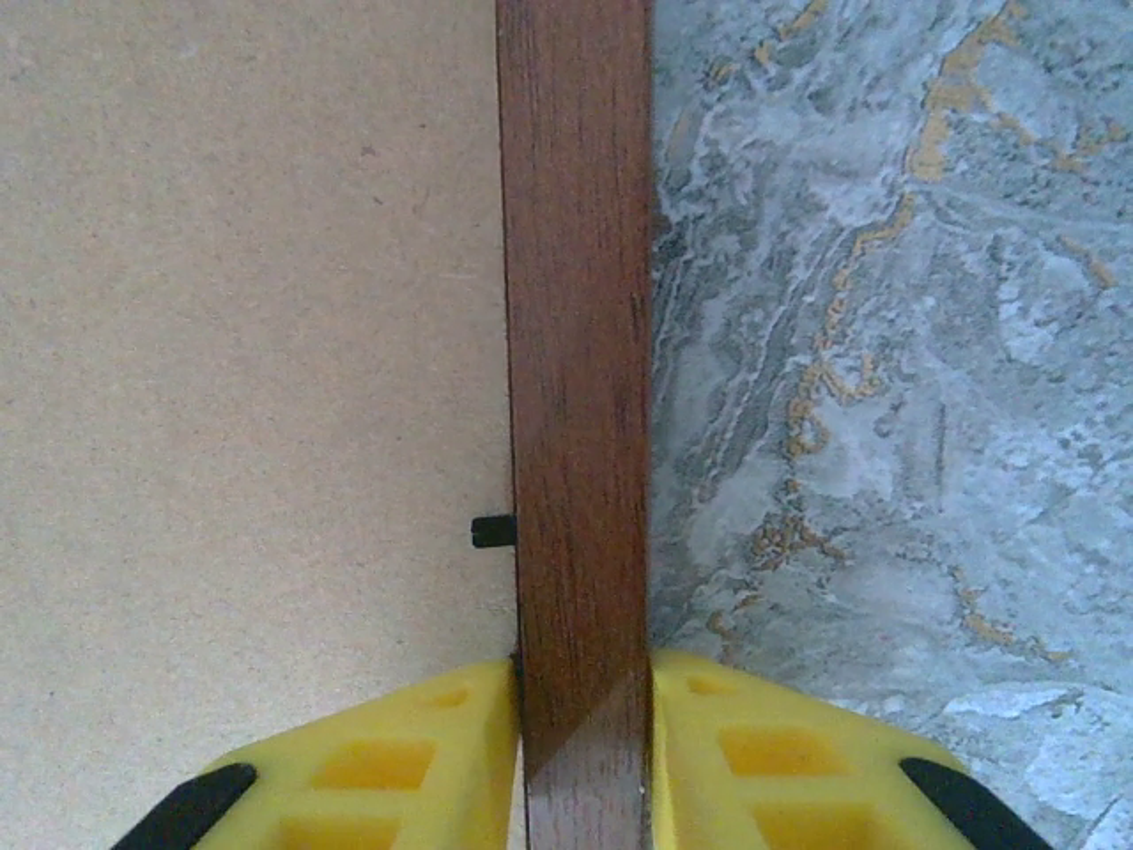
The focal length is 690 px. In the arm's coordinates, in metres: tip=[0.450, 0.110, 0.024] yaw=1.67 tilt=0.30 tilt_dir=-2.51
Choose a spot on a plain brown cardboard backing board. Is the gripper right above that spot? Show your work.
Plain brown cardboard backing board: pixel (254, 355)
Where the gripper would land: (576, 687)
Gap right in the picture: about -0.048 m
Gap up in the picture: about 0.045 m
Picture right, in the arm's axes = (cos(yaw), sin(yaw)) = (cos(1.67), sin(1.67)) = (-0.099, 0.995)
Picture up, in the arm's axes = (-sin(yaw), cos(yaw)) = (-0.995, -0.099)
Move = gap right * picture right + gap up * picture up = -0.048 * (-0.099, 0.995) + 0.045 * (-0.995, -0.099) = (-0.040, -0.052) m
Target = tip + move = (0.450, 0.110) + (-0.040, -0.052) = (0.410, 0.058) m
Distance to move = sqrt((-0.040)^2 + (-0.052)^2) = 0.066 m
Lined up (within 0.02 m)? 0.066 >= 0.02, so no
